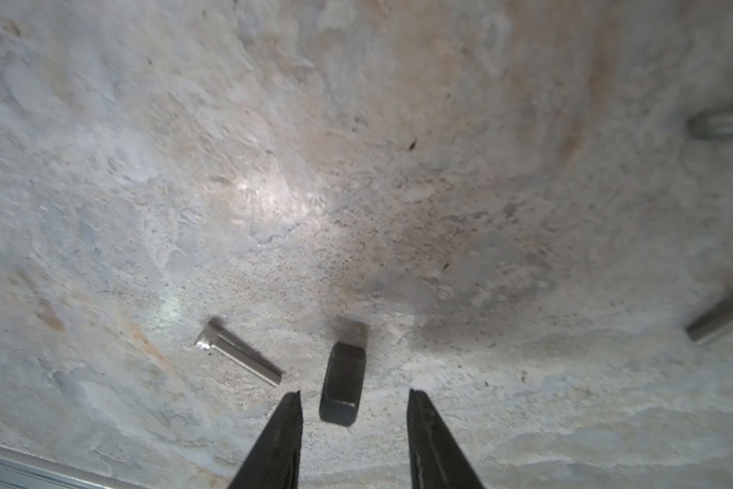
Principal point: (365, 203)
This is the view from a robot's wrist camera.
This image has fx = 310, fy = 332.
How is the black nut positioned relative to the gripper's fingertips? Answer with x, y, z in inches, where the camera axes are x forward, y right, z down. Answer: (0.2, -0.1, -0.2)
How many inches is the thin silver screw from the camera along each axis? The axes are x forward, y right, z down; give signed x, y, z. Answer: (4.6, -1.7, 1.8)
